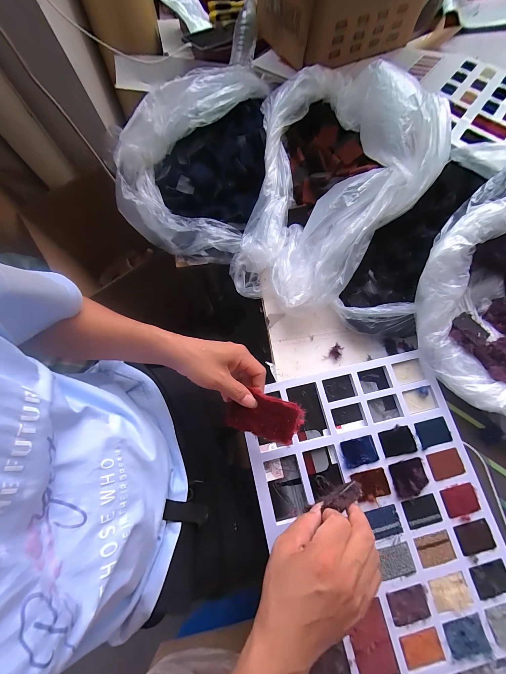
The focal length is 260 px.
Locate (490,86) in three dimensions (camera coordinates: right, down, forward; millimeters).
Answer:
(583, -616, 634)

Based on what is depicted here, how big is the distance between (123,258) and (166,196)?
0.568 meters

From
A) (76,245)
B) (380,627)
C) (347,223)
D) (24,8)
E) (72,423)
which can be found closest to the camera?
(72,423)

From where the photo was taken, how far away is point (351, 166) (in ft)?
1.854

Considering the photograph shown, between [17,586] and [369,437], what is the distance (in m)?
0.434

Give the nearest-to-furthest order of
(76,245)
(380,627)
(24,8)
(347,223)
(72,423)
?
(72,423), (380,627), (347,223), (24,8), (76,245)

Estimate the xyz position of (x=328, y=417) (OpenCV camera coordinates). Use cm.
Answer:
(13.0, 13.7, 44.2)

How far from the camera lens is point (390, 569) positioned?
1.236 ft

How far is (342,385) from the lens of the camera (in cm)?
46.0

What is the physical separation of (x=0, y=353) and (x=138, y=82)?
3.036 ft

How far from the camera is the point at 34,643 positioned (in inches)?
6.97

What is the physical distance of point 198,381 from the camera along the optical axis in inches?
13.77

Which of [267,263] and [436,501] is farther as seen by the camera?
[267,263]

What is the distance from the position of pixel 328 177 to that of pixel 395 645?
0.800 m

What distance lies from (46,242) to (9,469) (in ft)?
3.447

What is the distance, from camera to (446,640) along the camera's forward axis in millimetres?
355

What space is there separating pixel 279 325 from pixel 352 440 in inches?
9.97

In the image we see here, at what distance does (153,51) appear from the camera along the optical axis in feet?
2.644

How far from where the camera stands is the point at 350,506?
297 mm

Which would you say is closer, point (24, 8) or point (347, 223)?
point (347, 223)

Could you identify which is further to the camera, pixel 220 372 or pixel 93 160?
pixel 93 160

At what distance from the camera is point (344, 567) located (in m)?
0.237

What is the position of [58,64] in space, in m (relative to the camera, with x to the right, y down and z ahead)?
(-0.507, -0.710, 0.674)
